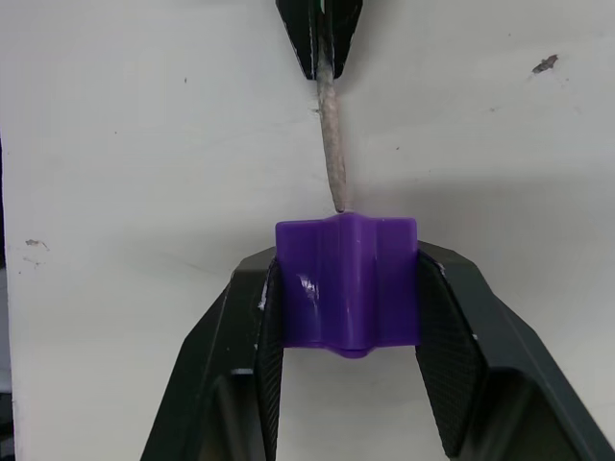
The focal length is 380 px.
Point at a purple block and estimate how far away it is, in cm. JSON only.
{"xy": [346, 279], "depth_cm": 7.6}
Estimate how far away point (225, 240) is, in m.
0.108
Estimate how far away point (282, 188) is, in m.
0.107
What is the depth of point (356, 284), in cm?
7.6
